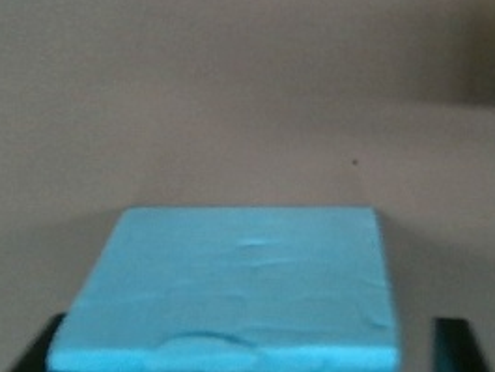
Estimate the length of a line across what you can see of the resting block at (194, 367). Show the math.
Real size ≈ 6.0 cm
Edges: (49, 367), (396, 367)
Apparent size = 396 - 49 = 347 px
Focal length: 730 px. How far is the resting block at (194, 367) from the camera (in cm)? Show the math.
Depth = focal length · real size / apparent size = 730 · 6.0 / 347 = 12.6 cm
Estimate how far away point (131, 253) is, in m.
0.159
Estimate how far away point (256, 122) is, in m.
0.171
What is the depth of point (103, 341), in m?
0.128
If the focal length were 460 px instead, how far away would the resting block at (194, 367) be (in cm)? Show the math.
Depth = focal length · real size / apparent size = 460 · 6.0 / 347 = 8.0 cm
